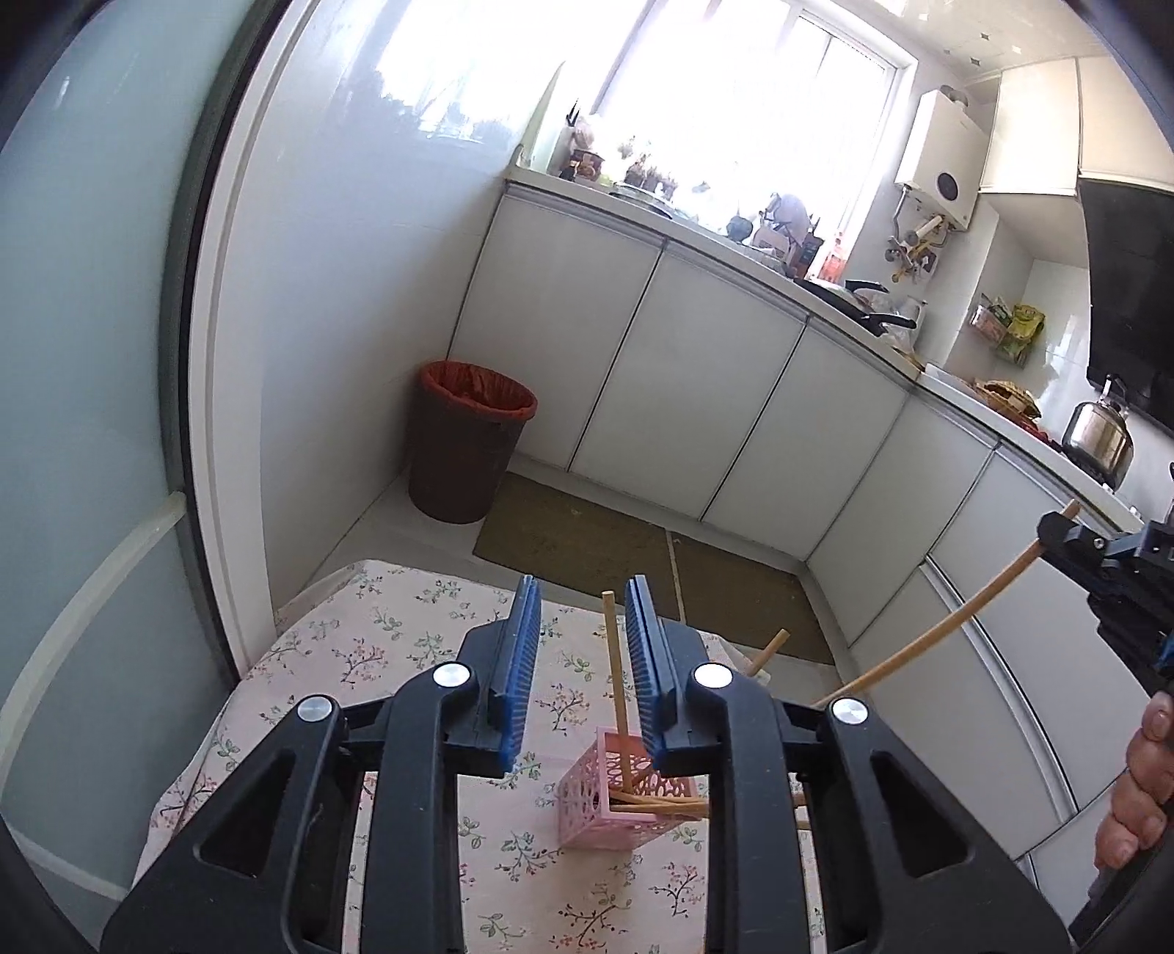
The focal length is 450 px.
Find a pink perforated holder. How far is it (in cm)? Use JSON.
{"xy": [621, 797], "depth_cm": 27.8}
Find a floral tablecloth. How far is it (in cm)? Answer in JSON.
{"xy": [382, 661], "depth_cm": 37.3}
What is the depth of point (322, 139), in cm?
28.7
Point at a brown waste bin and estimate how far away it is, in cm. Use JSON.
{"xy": [470, 441], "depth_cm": 88.7}
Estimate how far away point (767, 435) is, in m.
1.136
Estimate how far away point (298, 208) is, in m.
0.318
